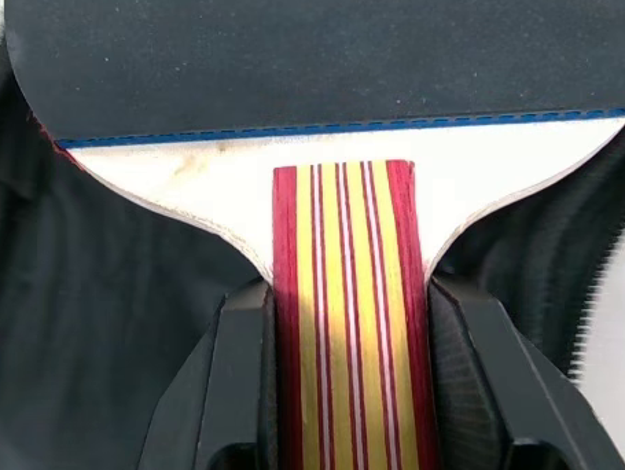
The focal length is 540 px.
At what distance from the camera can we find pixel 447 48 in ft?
0.38

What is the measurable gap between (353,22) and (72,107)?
0.06 m

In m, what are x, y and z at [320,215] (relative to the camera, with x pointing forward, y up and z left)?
(0.095, 0.003, -0.001)

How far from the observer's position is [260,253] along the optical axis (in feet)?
0.31

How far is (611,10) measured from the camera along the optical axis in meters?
0.12

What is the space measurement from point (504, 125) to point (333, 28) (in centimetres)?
4.1

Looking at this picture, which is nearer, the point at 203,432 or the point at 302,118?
the point at 203,432

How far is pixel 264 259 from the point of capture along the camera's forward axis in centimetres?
9.3

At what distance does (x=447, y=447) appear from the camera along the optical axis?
74 millimetres

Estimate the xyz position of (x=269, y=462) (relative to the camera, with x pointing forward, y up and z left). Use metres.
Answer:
(0.060, -0.026, 0.005)

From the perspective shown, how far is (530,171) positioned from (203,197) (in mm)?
63

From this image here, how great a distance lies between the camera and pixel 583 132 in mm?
109

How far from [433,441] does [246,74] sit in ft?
0.26

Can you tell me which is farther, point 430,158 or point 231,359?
point 430,158

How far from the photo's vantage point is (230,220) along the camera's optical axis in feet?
0.33

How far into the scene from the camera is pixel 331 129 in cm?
11.0

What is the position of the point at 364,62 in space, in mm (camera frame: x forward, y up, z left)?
(115, 36, -11)

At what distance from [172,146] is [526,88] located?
73mm

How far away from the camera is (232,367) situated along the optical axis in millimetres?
68

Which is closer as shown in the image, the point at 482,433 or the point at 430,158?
the point at 482,433
